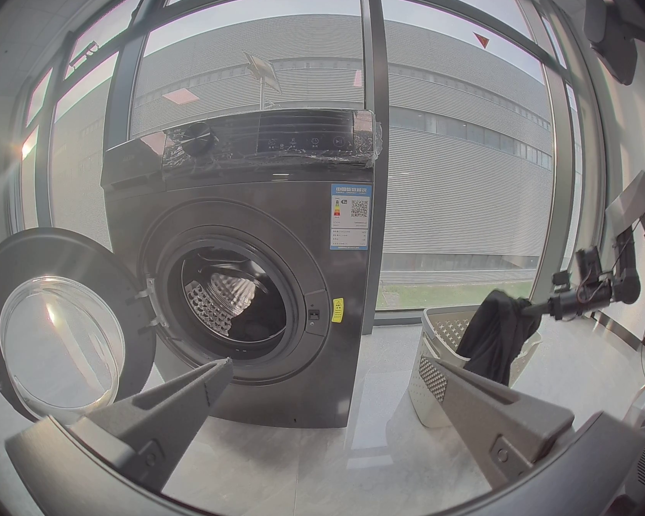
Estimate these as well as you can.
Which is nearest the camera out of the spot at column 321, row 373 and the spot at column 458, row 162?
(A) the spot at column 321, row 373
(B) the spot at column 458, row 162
(A) the spot at column 321, row 373
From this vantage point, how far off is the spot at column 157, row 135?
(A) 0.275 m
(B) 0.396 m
(A) 0.275 m
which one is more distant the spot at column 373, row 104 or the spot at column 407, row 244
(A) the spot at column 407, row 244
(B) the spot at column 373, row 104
(A) the spot at column 407, row 244
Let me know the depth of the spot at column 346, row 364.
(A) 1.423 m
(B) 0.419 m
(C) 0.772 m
(B) 0.419 m
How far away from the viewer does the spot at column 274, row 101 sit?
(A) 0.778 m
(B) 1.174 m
(A) 0.778 m
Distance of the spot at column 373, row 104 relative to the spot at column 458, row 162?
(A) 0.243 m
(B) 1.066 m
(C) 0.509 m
(C) 0.509 m
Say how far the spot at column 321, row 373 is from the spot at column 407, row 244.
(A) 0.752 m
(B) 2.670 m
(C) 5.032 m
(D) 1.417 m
(A) 0.752 m
